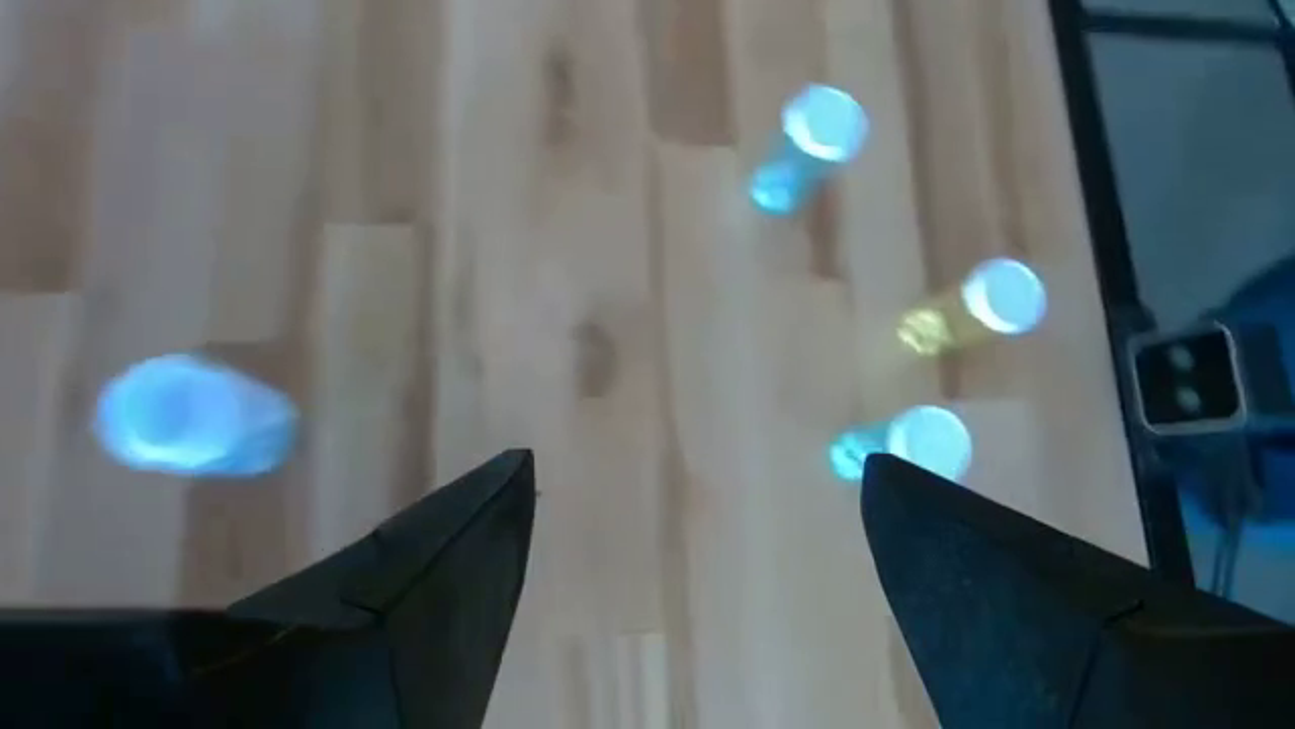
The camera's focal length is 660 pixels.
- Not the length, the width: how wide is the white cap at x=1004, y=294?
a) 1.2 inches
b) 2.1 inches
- a
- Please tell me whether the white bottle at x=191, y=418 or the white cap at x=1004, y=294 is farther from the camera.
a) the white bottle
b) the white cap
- b
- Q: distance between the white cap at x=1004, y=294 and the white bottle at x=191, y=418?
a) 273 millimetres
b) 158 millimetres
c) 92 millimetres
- a
